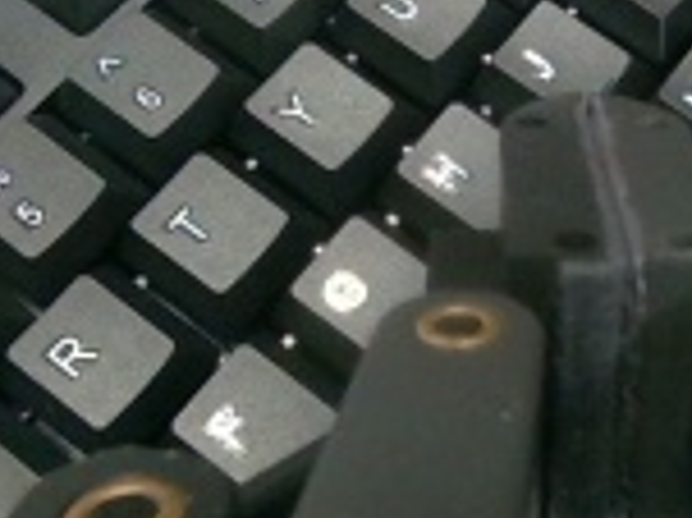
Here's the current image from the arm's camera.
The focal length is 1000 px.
Input: I'm trying to tell which is farther from the camera, point (685, 245) or point (442, 38).
A. point (685, 245)
B. point (442, 38)
Output: B. point (442, 38)
Input: Seen from the camera, which is farther off, point (103, 11) or point (584, 309)?
A. point (103, 11)
B. point (584, 309)
Output: A. point (103, 11)
Input: Camera-to-point (112, 483) range?
A. 4.0 centimetres
B. 2.4 centimetres
C. 1.4 centimetres
D. 6.9 centimetres
Output: D. 6.9 centimetres
Input: Please tell me the depth of point (423, 469) as seen from the camera.
A. 6.3 centimetres
B. 3.6 centimetres
Output: A. 6.3 centimetres
